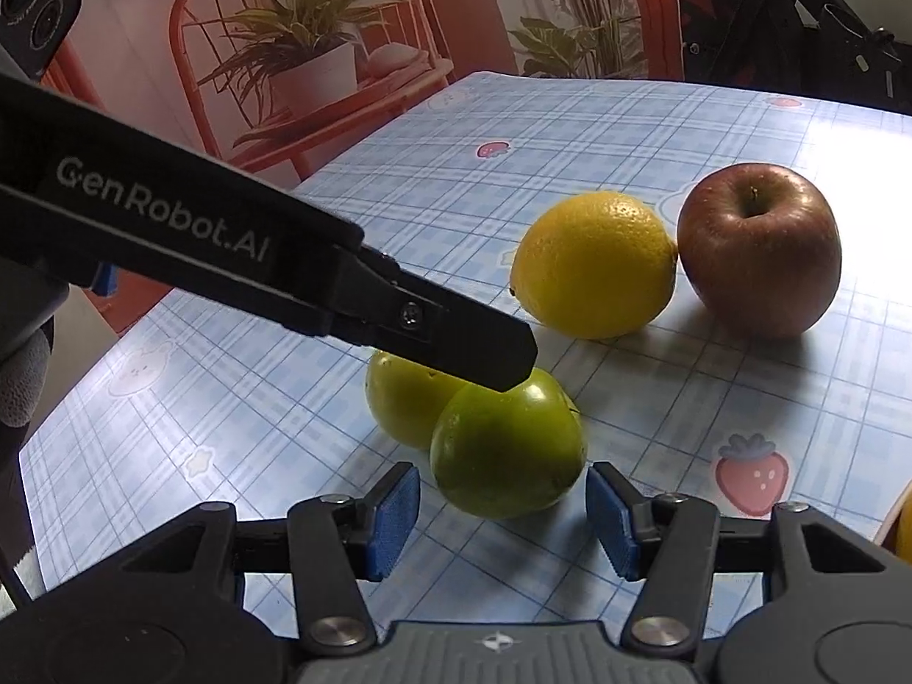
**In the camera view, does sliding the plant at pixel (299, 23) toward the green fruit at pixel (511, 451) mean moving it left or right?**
right

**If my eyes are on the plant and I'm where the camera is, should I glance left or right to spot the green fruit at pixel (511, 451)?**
right

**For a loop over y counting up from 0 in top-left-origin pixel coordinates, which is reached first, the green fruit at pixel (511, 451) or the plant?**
the plant

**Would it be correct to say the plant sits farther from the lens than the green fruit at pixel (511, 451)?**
yes

